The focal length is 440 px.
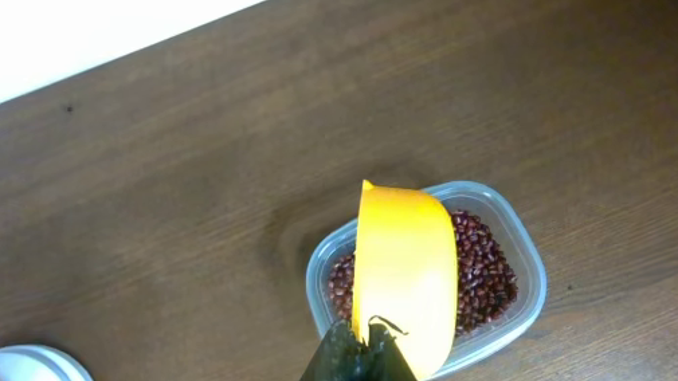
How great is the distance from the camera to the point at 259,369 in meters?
0.369

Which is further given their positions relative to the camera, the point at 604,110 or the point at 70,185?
the point at 70,185

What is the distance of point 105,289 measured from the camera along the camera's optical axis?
1.338ft

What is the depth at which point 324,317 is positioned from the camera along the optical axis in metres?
0.305

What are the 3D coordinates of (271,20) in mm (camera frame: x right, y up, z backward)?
(-73, 186, -478)

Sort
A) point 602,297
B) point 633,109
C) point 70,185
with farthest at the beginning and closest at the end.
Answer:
point 70,185 > point 633,109 > point 602,297

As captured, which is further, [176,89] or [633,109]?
[176,89]

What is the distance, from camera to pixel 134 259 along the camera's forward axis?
41.3 cm

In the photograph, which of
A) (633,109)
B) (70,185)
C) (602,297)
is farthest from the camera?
(70,185)

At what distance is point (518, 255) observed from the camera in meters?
0.305

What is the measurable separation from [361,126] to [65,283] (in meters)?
0.312

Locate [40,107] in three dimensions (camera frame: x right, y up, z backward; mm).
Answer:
(-316, 88, -478)

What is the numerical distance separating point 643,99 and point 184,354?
0.482 meters

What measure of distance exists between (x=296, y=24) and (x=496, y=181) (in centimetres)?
26.9

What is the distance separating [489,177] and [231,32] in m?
0.313

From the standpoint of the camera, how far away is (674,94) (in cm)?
39.6

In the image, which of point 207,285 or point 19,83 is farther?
point 19,83

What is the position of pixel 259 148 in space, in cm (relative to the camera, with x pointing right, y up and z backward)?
(-7.7, 4.2, -43.3)

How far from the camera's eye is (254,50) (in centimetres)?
46.9

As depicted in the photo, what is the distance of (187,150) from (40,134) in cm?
16.3

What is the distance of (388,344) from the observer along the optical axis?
0.080m

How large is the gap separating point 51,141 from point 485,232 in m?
0.438

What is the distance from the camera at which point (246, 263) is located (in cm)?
39.9
